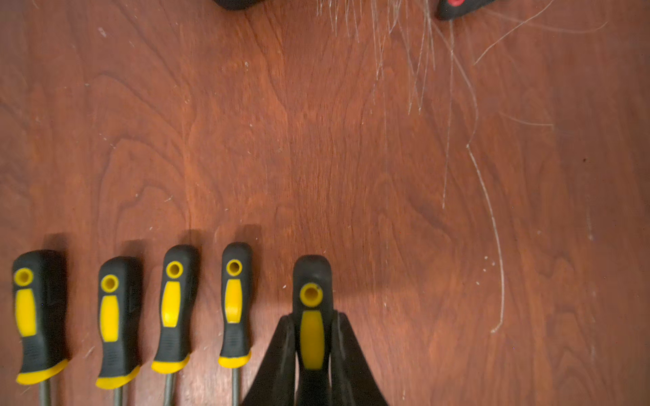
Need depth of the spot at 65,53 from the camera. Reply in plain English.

The spot at 65,53 lies at roughly 13.6 centimetres from the camera.

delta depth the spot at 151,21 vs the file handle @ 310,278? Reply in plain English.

Relative to the file handle @ 310,278, the spot at 151,21 is further back by 6.2 centimetres.

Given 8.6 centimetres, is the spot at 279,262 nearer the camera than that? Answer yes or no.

No

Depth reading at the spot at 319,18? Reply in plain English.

The photo places the spot at 319,18 at a depth of 15.1 centimetres.

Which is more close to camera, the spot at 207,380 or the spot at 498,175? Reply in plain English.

Looking at the spot at 207,380 and the spot at 498,175, what sits nearer the lens is the spot at 207,380.

